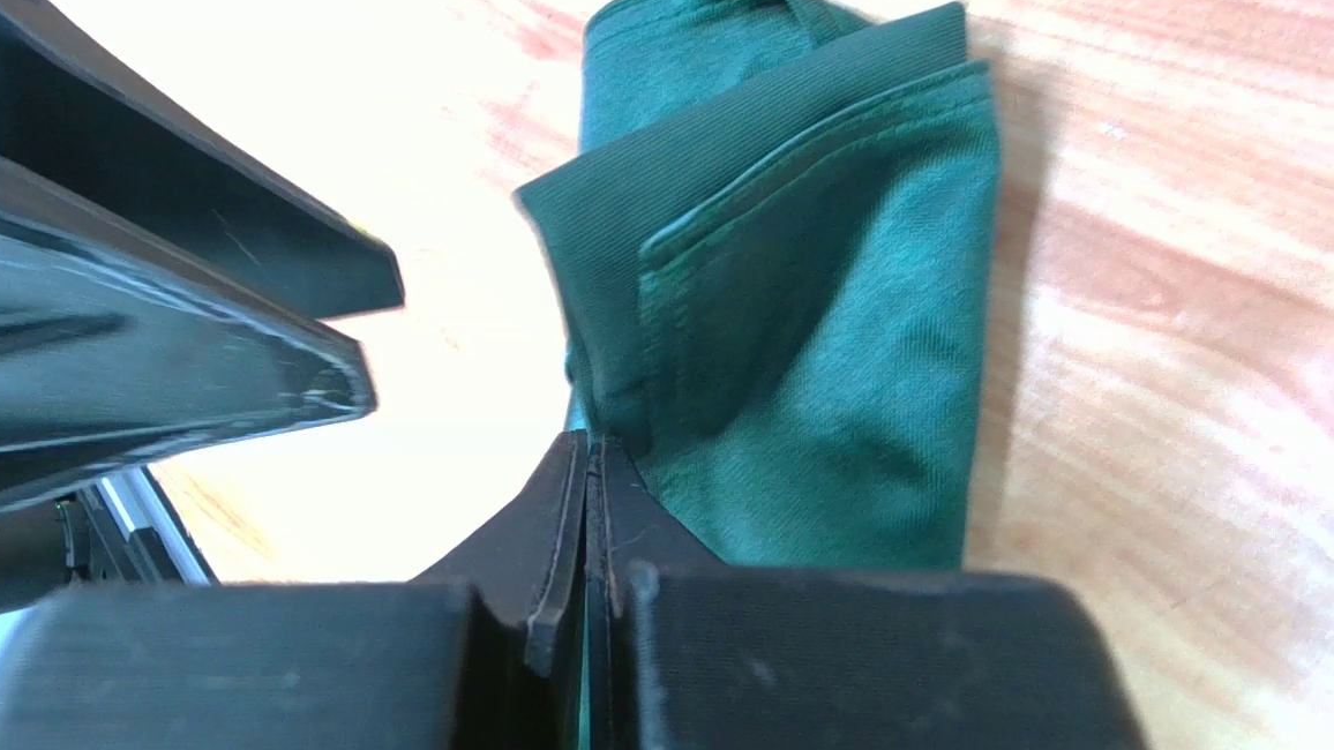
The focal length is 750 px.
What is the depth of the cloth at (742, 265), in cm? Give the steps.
Real size ≈ 8.0 cm
Endpoints: (546, 249), (986, 285)
Size in pixels = √((986 - 546)² + (285 - 249)²) = 441 px
Distance from the camera = focal length · real size / size in pixels = 750 · 8.0 / 441 = 13.6 cm
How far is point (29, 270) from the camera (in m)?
0.10
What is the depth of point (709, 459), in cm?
15.6
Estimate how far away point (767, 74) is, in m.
0.14
